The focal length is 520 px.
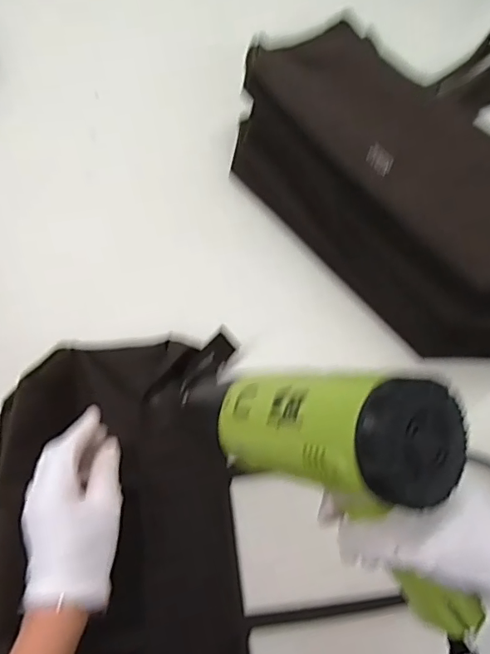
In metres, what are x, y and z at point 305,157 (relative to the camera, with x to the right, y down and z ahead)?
(0.064, -0.172, 0.539)

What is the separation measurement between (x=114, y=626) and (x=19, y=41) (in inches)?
28.10

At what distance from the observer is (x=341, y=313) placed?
0.564m

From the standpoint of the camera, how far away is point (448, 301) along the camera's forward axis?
481mm

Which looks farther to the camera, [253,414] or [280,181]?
[280,181]

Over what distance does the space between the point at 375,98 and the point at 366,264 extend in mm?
267

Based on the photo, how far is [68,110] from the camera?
713mm

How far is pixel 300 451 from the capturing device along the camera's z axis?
0.283 meters

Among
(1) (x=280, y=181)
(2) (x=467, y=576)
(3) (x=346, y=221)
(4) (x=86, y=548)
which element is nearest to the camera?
(2) (x=467, y=576)

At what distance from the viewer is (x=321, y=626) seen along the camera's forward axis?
1.470 feet

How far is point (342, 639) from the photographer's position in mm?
441

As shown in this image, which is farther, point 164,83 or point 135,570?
point 164,83

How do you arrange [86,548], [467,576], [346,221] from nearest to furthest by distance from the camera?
1. [467,576]
2. [86,548]
3. [346,221]

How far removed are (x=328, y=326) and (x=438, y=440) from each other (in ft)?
1.026

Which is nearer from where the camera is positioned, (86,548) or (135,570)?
(86,548)

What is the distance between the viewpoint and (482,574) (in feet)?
0.902

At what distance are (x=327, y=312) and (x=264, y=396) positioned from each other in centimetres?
26.4

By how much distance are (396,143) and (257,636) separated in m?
0.579

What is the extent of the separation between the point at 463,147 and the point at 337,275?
0.226 meters

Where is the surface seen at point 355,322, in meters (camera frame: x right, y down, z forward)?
(0.121, -0.004, 0.557)

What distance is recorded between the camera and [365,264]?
20.77 inches

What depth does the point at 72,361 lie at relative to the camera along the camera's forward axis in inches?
20.51

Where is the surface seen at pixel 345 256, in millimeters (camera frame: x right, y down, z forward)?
(108, -73, 549)
